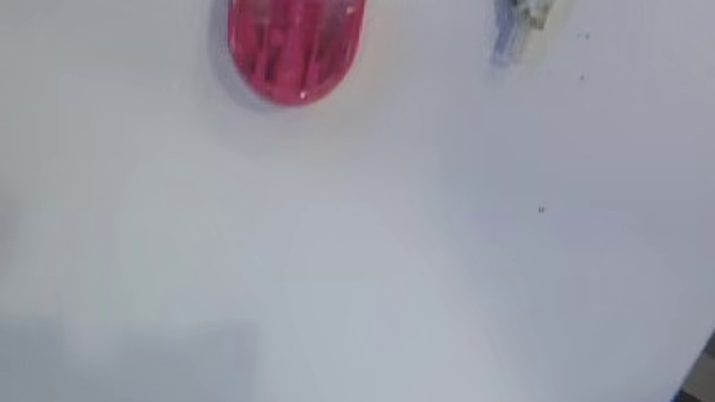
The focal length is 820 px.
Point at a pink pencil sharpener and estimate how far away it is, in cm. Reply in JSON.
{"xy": [298, 0], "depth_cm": 22.4}
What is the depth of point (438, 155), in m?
0.248
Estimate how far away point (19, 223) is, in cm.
25.1
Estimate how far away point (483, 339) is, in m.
0.263
